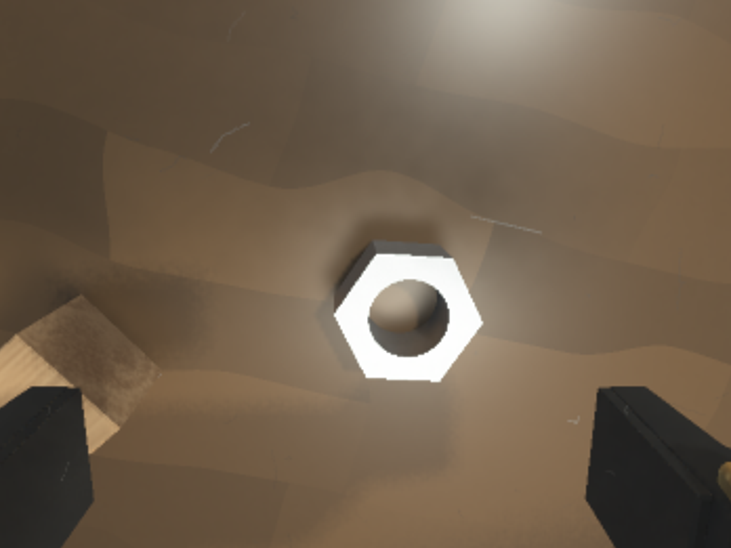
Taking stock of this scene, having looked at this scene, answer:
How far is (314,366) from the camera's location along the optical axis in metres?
0.18

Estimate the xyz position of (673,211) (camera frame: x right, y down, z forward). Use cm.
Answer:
(10.3, -2.1, 17.2)

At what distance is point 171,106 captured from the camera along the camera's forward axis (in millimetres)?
155

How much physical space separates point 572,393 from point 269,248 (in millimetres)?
118

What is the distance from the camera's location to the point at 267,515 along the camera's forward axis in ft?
0.63

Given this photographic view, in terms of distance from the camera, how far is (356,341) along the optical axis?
15.6 cm

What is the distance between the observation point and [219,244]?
167 mm

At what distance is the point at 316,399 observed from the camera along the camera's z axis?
183mm

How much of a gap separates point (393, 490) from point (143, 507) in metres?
0.09

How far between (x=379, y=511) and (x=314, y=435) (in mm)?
39

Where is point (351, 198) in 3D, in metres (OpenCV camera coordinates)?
(-0.004, -0.024, 0.165)

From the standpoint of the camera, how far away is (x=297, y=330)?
176 millimetres

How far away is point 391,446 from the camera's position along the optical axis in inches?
7.44
